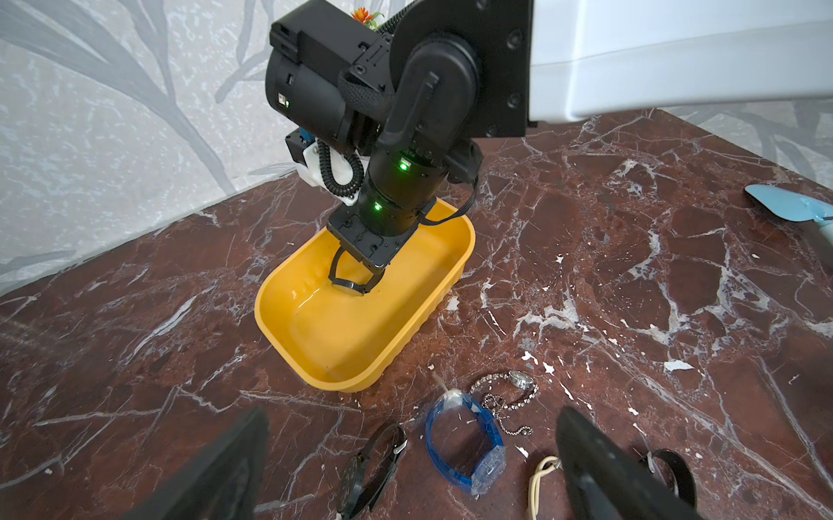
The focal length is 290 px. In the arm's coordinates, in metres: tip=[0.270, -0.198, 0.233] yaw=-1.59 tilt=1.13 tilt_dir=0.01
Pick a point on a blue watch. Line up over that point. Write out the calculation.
Blue watch: pixel (465, 445)
Spot straight below the gripper: (429, 472)
Error right in the picture ≈ 0.035 m
Error up in the picture ≈ 0.020 m
Picture right, in the arm's axes = (cos(yaw), sin(yaw)) = (cos(-1.59), sin(-1.59)) = (-0.019, -1.000)
Picture up, in the arm's axes = (-sin(yaw), cos(yaw)) = (1.000, -0.019)
Move = error right × picture right + error up × picture up = 0.035 × (-0.019, -1.000) + 0.020 × (1.000, -0.019) = (0.019, -0.035) m
New position = tip + move = (0.270, -0.198) + (0.019, -0.035) = (0.289, -0.233) m
Length of the move = √(0.019² + (-0.035)²) = 0.040 m
Lined up already (within 0.02 m)? 0.040 ≥ 0.02, so no
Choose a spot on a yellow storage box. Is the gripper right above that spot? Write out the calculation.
Yellow storage box: pixel (342, 343)
Spot straight below the gripper: (429, 472)
Error right in the picture ≈ -0.098 m
Error up in the picture ≈ 0.117 m
Picture right, in the arm's axes = (cos(yaw), sin(yaw)) = (cos(-1.59), sin(-1.59)) = (-0.019, -1.000)
Picture up, in the arm's axes = (-sin(yaw), cos(yaw)) = (1.000, -0.019)
Move = error right × picture right + error up × picture up = -0.098 × (-0.019, -1.000) + 0.117 × (1.000, -0.019) = (0.119, 0.096) m
New position = tip + move = (0.270, -0.198) + (0.119, 0.096) = (0.389, -0.102) m
Length of the move = √(0.119² + 0.096²) = 0.153 m
Lined up (within 0.02 m)? 0.153 ≥ 0.02, so no
